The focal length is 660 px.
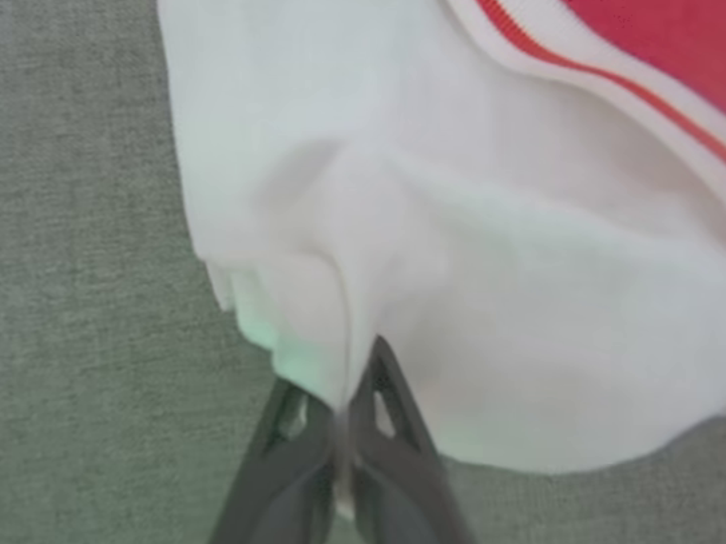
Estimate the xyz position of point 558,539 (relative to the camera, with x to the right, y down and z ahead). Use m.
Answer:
(0.044, 0.060, 0.151)

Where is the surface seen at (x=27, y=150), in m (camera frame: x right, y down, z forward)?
(-0.073, -0.027, 0.141)

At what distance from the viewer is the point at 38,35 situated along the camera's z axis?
140 millimetres

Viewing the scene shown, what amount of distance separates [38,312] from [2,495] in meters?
0.041

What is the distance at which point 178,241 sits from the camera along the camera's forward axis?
14.2 cm

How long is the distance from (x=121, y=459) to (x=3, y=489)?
2.7 cm

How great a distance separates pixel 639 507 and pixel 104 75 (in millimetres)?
153

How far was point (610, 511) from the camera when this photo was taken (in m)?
0.151

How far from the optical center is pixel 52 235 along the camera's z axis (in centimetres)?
14.3

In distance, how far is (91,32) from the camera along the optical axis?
0.460ft

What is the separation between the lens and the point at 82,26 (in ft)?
0.459

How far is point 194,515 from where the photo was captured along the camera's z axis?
0.145 meters

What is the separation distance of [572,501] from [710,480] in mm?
32

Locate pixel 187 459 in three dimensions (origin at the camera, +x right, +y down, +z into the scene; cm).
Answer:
(-3.8, 4.0, 14.4)

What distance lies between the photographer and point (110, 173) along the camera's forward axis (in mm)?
142

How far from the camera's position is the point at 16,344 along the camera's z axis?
143 mm

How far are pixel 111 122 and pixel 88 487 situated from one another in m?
0.080
